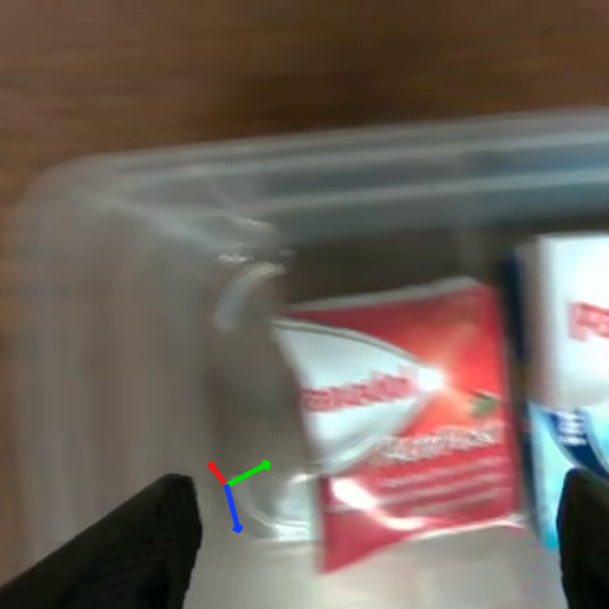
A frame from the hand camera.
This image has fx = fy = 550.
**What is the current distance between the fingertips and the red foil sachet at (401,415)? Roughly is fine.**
73 millimeters.

